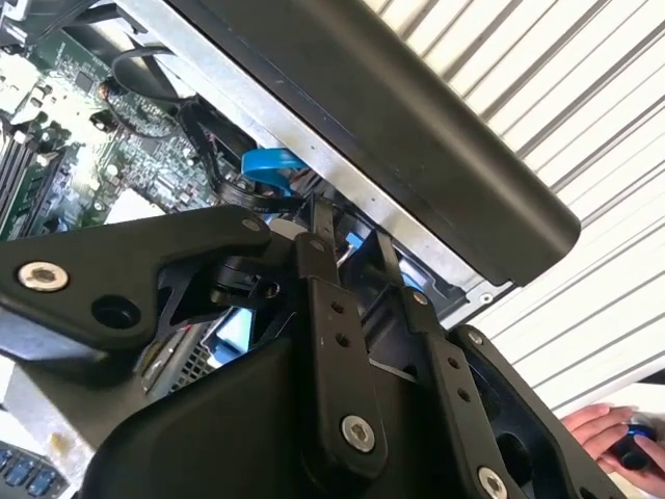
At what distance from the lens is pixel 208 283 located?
103 millimetres

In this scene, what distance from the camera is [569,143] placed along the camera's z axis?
285 mm

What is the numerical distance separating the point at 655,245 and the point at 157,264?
36.5 centimetres

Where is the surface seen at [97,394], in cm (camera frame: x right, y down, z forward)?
(-3.9, 2.5, 6.8)

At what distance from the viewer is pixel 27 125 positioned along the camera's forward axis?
314 millimetres

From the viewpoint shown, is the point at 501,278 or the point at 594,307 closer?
the point at 501,278

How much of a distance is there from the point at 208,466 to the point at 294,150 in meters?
0.107

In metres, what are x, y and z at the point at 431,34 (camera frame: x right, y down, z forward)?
(0.064, -0.136, 0.261)

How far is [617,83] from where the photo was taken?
10.29 inches

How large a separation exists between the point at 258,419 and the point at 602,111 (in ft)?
0.998

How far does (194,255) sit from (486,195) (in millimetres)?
102

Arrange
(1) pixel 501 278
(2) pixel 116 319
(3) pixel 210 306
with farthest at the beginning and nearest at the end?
(1) pixel 501 278 > (3) pixel 210 306 > (2) pixel 116 319

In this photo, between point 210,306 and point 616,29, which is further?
point 616,29

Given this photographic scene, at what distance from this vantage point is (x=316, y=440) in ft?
0.207

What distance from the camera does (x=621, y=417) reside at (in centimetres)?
53.9

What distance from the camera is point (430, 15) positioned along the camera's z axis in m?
0.255

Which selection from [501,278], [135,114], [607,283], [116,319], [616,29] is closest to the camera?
[116,319]

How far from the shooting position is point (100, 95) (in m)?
0.297

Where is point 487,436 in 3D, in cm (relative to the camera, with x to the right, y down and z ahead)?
(3.0, 3.6, 7.8)

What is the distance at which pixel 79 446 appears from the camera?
2.45 inches

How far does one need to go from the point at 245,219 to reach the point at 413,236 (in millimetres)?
67

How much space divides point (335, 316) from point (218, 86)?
0.298ft

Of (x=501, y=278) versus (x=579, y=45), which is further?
(x=579, y=45)
